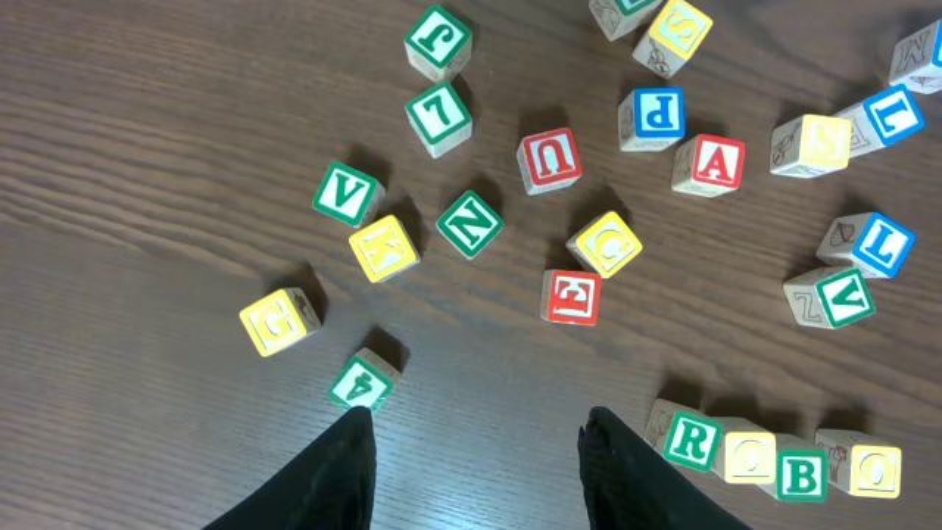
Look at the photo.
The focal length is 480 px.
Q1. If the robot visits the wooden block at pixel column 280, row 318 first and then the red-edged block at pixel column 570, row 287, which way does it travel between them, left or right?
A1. right

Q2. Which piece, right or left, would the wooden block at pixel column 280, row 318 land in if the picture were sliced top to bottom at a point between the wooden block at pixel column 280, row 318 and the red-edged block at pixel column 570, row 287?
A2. left

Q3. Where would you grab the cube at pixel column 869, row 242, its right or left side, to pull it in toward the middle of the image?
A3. left

